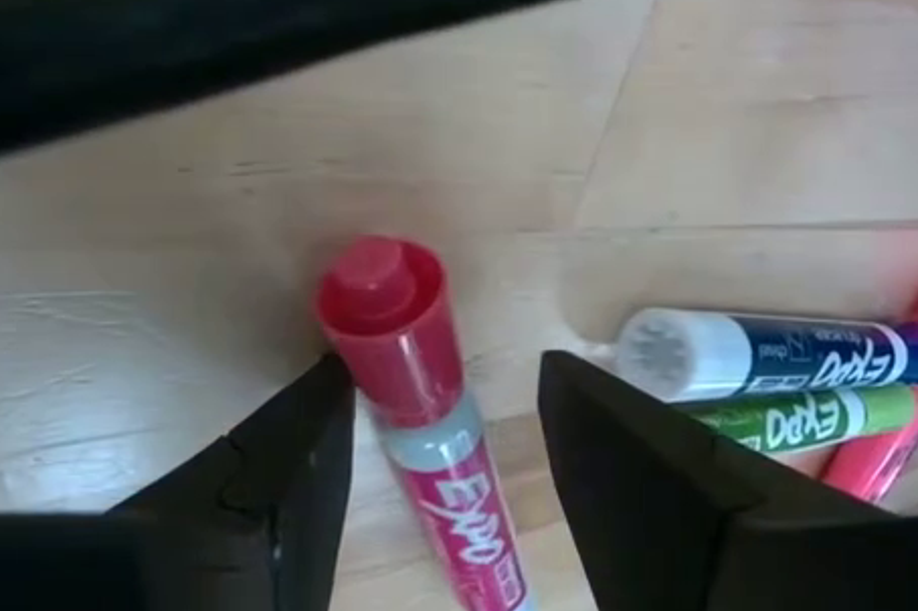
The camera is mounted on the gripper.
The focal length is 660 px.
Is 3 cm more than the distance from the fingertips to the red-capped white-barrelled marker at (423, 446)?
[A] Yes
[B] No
A
